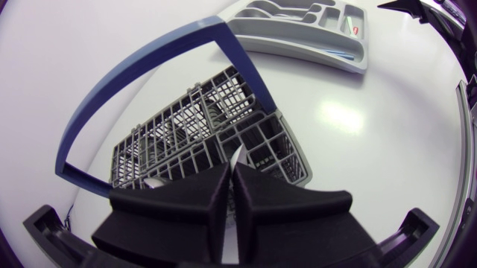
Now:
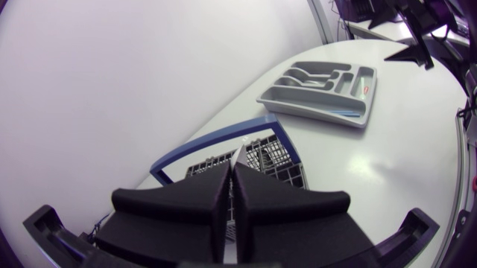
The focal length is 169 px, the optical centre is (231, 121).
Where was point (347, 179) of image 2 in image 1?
[350, 142]
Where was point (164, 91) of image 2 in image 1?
[100, 44]
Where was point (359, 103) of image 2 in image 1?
[353, 43]
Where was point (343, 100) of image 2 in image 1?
[332, 36]
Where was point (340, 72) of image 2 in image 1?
[323, 6]
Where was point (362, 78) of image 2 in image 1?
[349, 17]
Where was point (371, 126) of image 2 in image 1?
[371, 74]
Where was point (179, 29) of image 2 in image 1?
out of view
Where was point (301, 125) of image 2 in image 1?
[278, 65]
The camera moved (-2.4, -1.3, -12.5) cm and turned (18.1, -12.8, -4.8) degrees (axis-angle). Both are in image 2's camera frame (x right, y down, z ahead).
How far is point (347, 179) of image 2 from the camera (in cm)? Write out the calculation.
In image 1: (350, 142)
Lens distortion: too large to triangulate
Estimated depth ≈ 26.2 cm
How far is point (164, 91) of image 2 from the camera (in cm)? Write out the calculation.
In image 1: (100, 44)
Lens distortion: too large to triangulate
Estimated depth ≈ 61.9 cm
